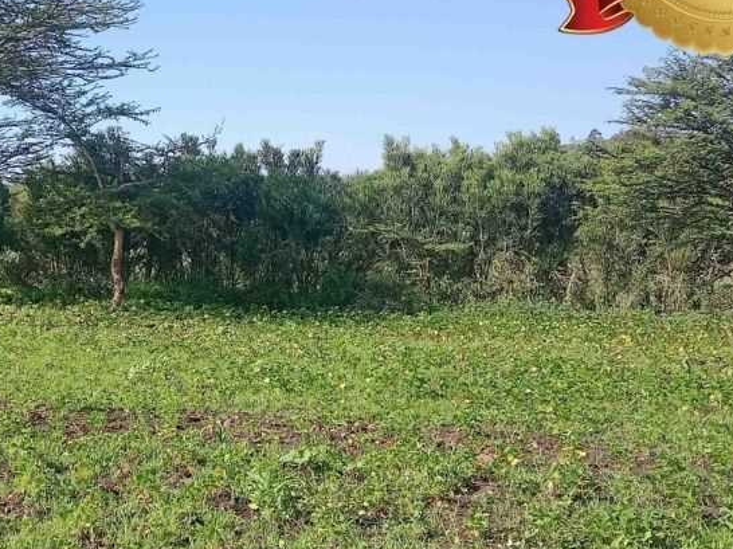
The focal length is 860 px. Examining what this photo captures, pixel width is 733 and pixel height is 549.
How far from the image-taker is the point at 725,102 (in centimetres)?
979

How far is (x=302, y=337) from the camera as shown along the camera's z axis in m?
10.1

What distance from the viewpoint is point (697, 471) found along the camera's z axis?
5.15 metres

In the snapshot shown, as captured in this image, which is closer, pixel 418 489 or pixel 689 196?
pixel 418 489

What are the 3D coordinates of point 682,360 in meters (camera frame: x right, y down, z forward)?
(3.03, 0.86, 9.02)

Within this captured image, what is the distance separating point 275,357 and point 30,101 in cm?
668

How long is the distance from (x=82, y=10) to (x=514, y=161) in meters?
7.33

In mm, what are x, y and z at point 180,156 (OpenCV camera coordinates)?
(-2921, -1843, 13240)

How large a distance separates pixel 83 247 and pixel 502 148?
7.32 m

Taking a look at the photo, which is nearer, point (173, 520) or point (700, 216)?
point (173, 520)

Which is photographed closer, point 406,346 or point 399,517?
point 399,517

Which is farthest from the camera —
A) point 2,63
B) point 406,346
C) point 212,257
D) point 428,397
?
point 212,257

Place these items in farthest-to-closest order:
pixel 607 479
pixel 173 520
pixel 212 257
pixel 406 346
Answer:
pixel 212 257
pixel 406 346
pixel 607 479
pixel 173 520

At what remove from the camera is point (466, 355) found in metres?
8.97

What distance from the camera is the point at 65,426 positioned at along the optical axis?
18.3 ft

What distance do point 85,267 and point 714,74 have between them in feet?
32.2

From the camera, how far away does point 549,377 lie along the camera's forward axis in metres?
7.80

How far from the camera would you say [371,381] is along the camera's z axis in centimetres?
735

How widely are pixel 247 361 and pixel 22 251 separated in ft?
26.9

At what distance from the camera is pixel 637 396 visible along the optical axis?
23.4 ft

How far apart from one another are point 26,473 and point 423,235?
10.5 metres

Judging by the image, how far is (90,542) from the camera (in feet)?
12.2

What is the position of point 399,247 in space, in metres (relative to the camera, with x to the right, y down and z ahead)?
(0.49, -0.43, 14.69)
